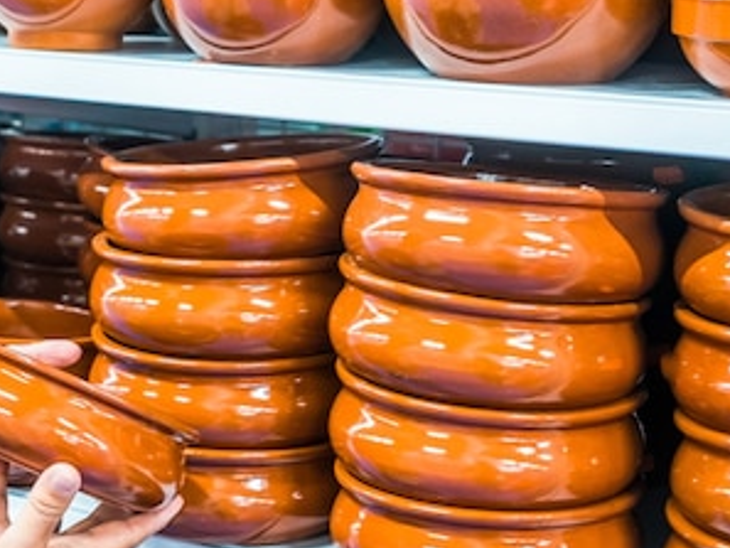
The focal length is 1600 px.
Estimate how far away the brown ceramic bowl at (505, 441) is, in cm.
111.5
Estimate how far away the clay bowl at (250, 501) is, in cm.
124.3
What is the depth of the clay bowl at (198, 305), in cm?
123.0
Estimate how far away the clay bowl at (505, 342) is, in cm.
110.7
